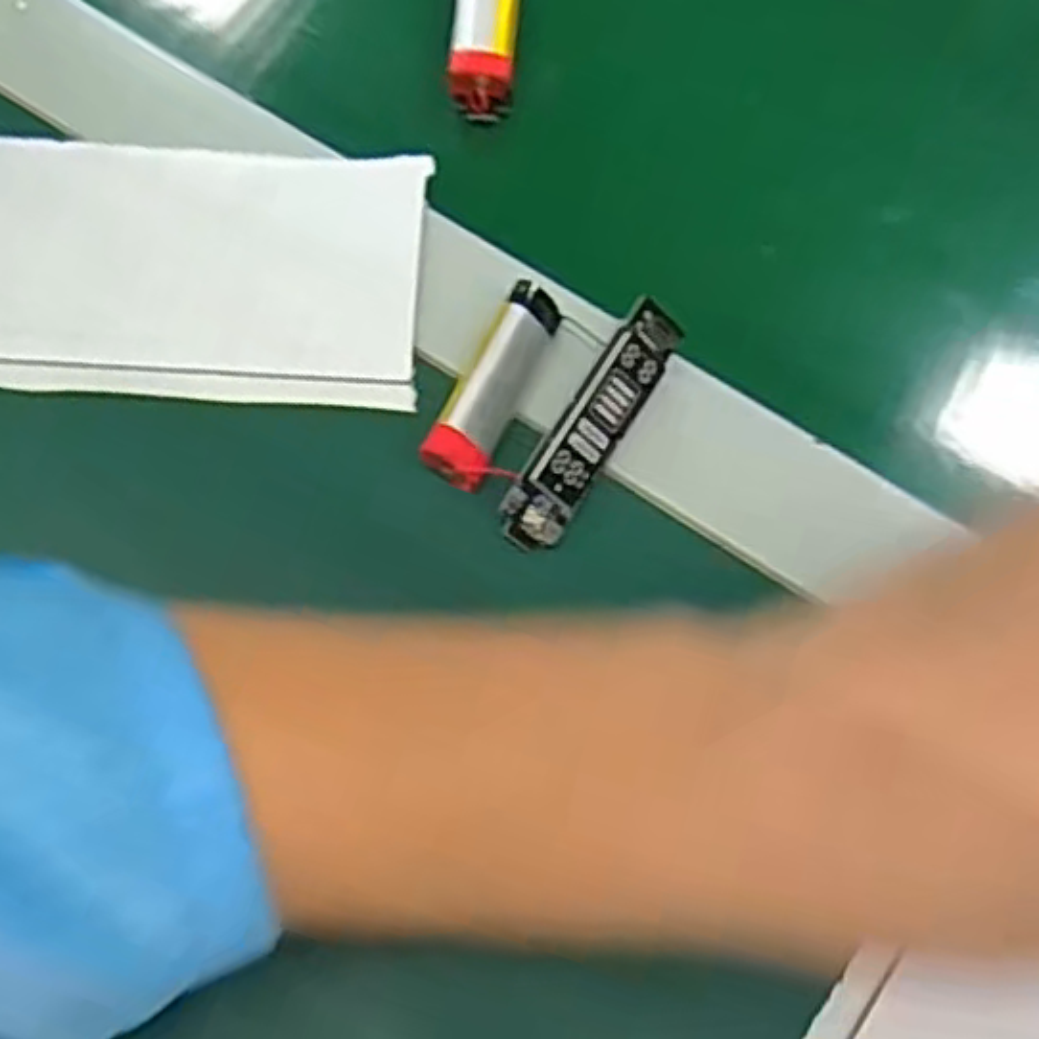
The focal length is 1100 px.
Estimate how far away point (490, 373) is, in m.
0.272
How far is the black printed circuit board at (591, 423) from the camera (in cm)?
27.0
